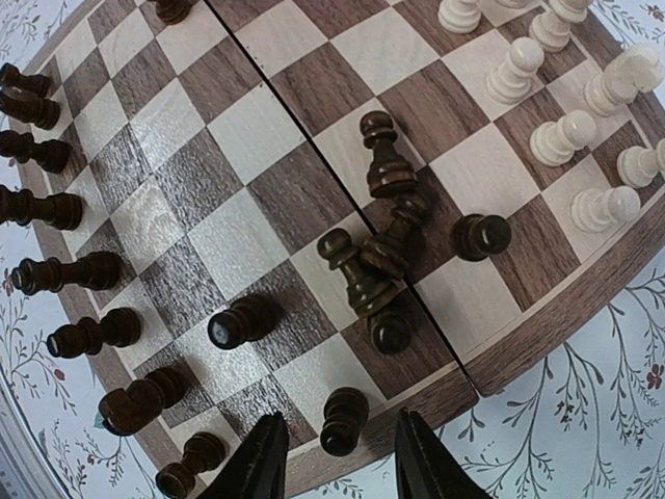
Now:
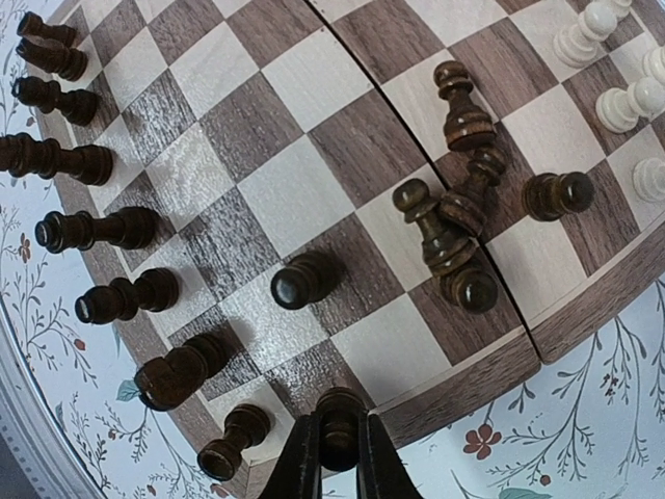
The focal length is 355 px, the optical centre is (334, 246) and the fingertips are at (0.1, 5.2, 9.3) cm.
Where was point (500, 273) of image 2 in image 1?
[429, 312]
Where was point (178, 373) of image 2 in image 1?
[137, 403]
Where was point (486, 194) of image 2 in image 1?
[410, 239]
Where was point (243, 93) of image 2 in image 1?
[191, 147]
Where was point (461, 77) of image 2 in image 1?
[385, 127]
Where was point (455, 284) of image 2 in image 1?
[372, 327]
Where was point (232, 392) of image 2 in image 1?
[190, 421]
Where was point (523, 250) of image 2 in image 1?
[452, 289]
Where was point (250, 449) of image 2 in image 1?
[207, 473]
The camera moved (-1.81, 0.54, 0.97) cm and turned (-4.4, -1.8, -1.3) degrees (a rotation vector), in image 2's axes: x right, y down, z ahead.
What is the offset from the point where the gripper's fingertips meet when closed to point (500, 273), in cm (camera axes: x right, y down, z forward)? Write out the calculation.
In image 1: (429, 312)
Lens distortion: too large to triangulate
Estimated depth ≈ 10.5 cm
Right of the camera ≈ 5.3 cm
Down from the camera ≈ 0.9 cm
From the fingertips = (right, down, depth) - fingertips = (5.3, 0.9, 10.5) - (0.1, 5.2, 9.3) = (5.2, -4.3, 1.2) cm
Is that point where the fingertips would close? no
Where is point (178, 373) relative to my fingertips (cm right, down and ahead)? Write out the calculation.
In image 1: (137, 403)
Lens distortion: too large to triangulate
Estimated depth ≈ 9.9 cm
Right of the camera ≈ -4.9 cm
Down from the camera ≈ 4.0 cm
From the fingertips = (right, down, depth) - fingertips = (-4.9, 4.0, 9.9) - (0.1, 5.2, 9.3) = (-5.0, -1.2, 0.6) cm
Is that point where the fingertips would close? maybe
